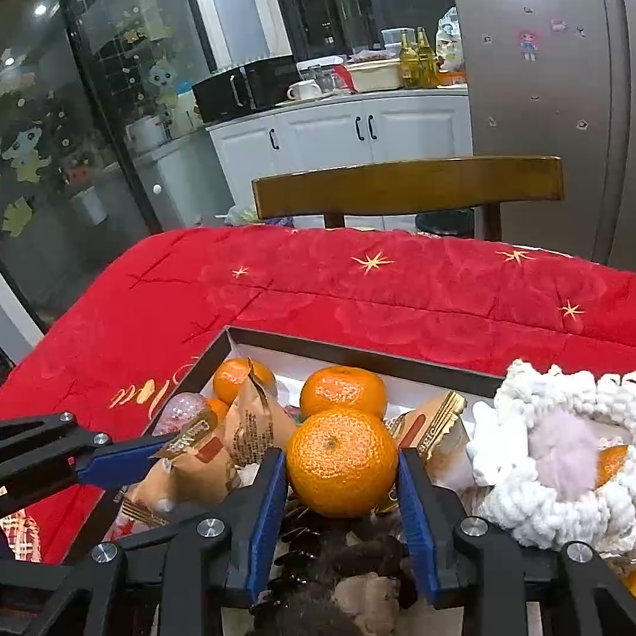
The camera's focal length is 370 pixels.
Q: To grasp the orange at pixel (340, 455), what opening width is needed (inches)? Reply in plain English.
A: The orange at pixel (340, 455) is approximately 1.4 in in width.
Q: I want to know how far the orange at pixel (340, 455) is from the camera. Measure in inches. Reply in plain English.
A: The orange at pixel (340, 455) appears at a camera distance of 4.3 in.
